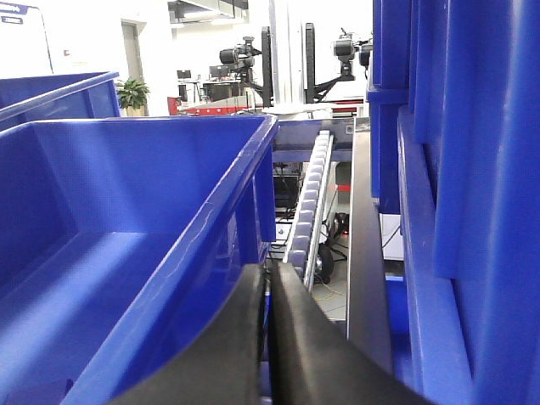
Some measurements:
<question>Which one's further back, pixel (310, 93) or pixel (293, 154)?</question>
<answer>Pixel (310, 93)</answer>
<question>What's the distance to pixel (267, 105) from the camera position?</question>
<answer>~235.6 centimeters</answer>
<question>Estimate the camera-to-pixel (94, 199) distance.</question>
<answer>~59.6 centimeters</answer>
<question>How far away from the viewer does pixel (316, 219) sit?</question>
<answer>~62.6 centimeters</answer>
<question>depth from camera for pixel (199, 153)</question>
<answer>~53.4 centimeters</answer>
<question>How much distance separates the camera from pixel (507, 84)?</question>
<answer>~12.1 centimeters</answer>
